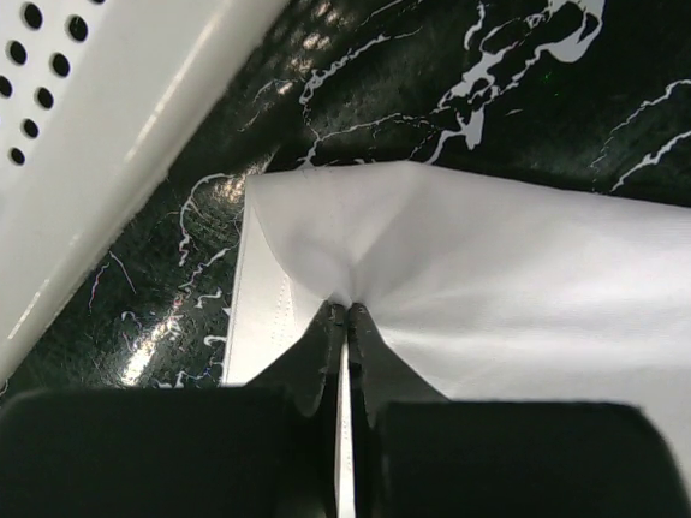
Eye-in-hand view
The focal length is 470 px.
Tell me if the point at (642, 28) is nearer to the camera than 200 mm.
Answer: yes
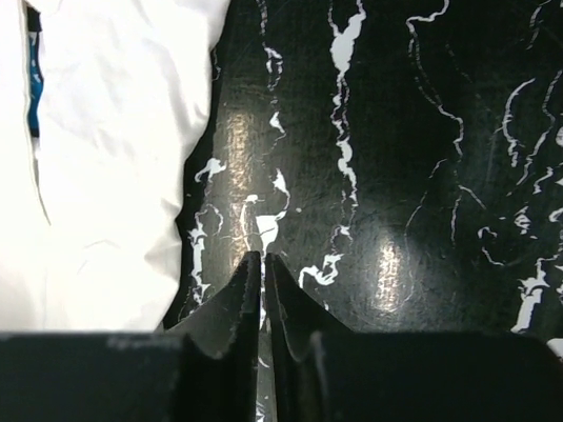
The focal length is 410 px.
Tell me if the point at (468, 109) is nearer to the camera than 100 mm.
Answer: no
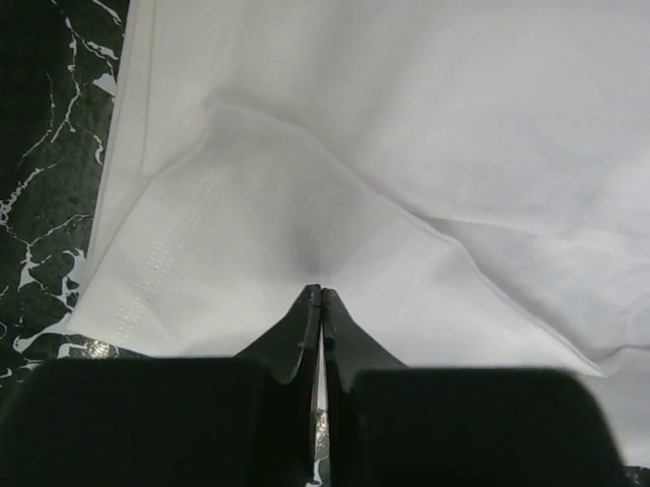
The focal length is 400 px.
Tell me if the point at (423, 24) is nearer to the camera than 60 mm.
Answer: no
